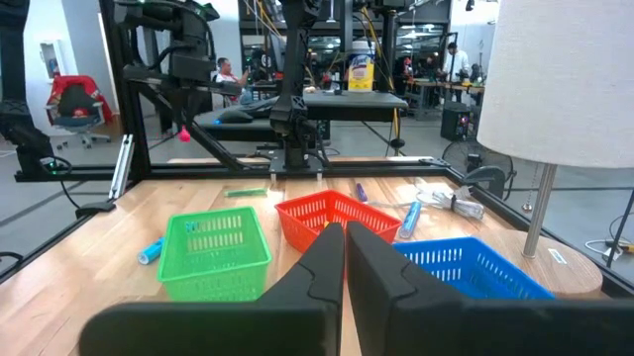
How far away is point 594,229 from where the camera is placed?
91.53 inches

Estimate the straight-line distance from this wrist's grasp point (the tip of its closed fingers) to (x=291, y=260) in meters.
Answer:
0.344

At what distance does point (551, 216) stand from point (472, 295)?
277.6 centimetres

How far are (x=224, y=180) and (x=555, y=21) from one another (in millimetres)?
650

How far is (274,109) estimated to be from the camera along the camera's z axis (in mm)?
703

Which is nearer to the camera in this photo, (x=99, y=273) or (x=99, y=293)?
(x=99, y=293)

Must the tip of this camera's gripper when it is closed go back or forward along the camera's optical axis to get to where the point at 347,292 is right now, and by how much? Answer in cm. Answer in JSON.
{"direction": "forward", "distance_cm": 24.5}

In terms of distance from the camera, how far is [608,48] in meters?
0.247

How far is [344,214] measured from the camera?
0.508 metres

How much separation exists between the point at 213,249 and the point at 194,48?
1.051ft

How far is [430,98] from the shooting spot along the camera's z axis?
5.448m

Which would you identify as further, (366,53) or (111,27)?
(366,53)

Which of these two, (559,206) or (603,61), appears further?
(559,206)

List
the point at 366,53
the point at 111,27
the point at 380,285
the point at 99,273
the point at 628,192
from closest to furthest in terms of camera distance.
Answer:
the point at 380,285, the point at 99,273, the point at 111,27, the point at 366,53, the point at 628,192

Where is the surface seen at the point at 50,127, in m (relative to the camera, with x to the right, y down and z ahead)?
(-4.037, -0.822, 4.865)

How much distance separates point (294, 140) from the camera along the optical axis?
74.8 centimetres

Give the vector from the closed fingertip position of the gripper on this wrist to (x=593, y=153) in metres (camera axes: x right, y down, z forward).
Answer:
(0.229, -0.041, 0.162)

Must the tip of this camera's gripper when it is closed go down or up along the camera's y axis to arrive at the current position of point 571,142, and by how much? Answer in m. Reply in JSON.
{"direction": "up", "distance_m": 0.051}

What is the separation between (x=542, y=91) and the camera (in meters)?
0.281

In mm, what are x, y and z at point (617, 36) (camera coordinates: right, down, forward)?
(232, -111, 243)

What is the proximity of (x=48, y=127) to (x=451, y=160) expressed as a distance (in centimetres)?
570.7

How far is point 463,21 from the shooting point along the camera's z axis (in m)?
4.720

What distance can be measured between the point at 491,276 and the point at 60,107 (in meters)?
6.030

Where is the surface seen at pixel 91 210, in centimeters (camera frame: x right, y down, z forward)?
(-40.2, 5.4, 57.7)

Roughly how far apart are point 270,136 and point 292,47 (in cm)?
43.5

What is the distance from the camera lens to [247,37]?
4349mm

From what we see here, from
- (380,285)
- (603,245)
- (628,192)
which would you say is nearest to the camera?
(380,285)
